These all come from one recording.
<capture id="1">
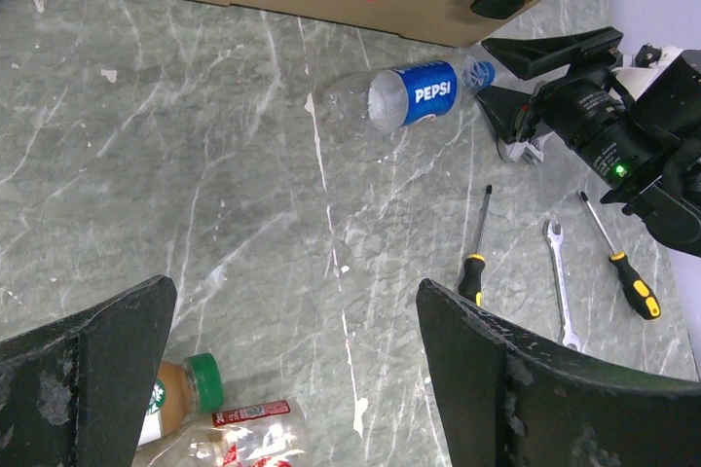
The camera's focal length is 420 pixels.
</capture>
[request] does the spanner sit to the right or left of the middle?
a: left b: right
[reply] b: right
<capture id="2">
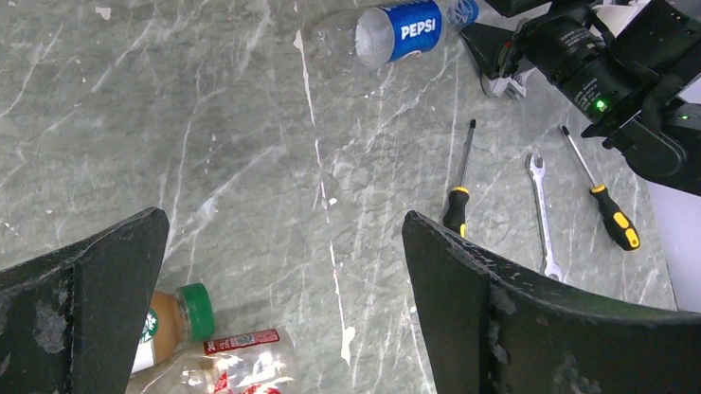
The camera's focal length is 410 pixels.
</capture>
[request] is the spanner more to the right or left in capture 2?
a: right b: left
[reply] a: right
